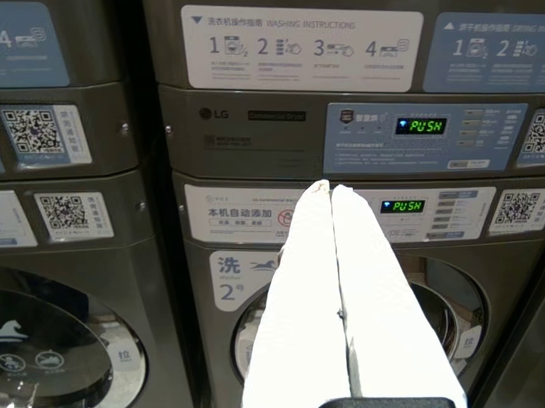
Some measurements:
As for the white instruction label @ x=258, y=48 and the square QR code sticker @ x=75, y=216, the farther away is the square QR code sticker.
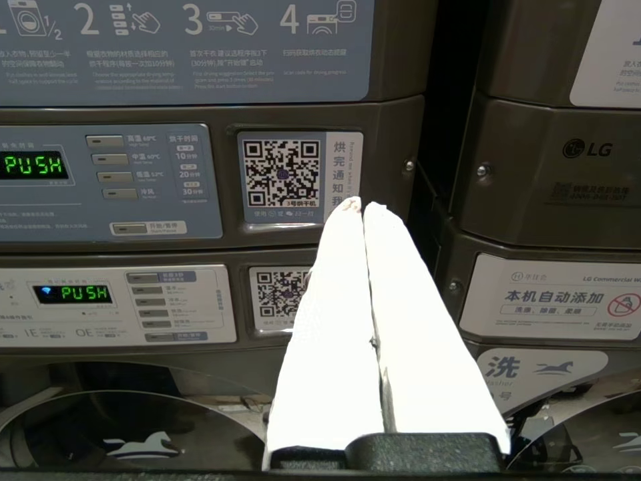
As for the QR code label @ x=282, y=161 and the square QR code sticker @ x=278, y=282, the farther away is the square QR code sticker.
